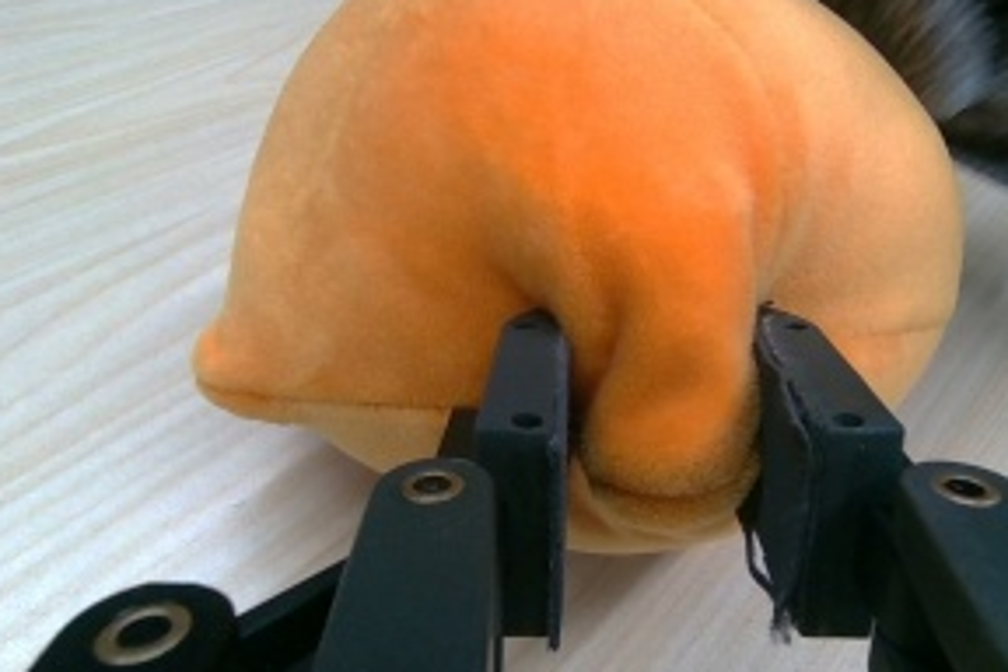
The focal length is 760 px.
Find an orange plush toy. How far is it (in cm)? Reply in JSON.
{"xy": [617, 229], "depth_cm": 8.9}
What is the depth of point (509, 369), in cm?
8.6
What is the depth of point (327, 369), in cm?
11.1
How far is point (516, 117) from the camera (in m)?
0.091
